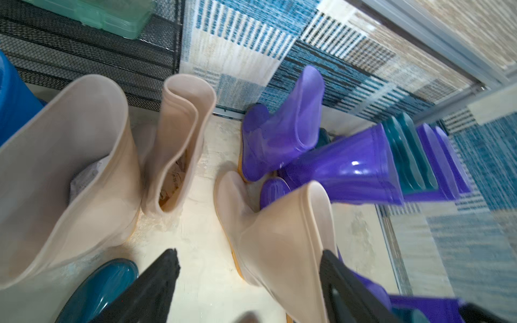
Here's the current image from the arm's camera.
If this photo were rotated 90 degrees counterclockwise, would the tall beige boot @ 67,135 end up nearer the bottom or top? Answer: bottom
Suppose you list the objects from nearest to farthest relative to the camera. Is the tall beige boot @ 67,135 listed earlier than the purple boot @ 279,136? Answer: yes
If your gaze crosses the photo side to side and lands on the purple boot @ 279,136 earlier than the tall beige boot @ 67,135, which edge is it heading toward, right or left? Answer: left
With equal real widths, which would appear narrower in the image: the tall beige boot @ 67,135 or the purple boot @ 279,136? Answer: the purple boot
